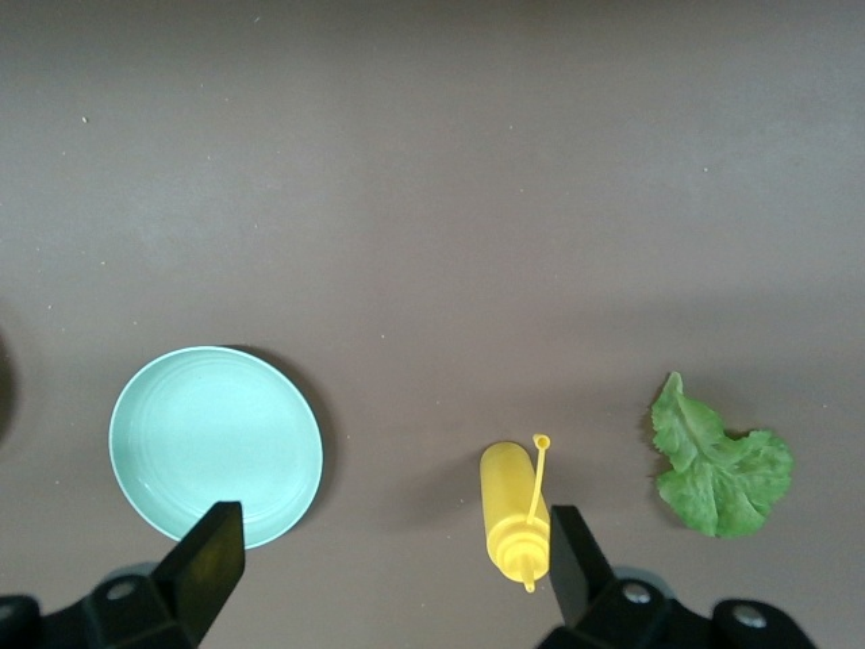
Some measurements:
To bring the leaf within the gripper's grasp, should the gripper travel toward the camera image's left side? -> no
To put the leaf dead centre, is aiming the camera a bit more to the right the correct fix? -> yes
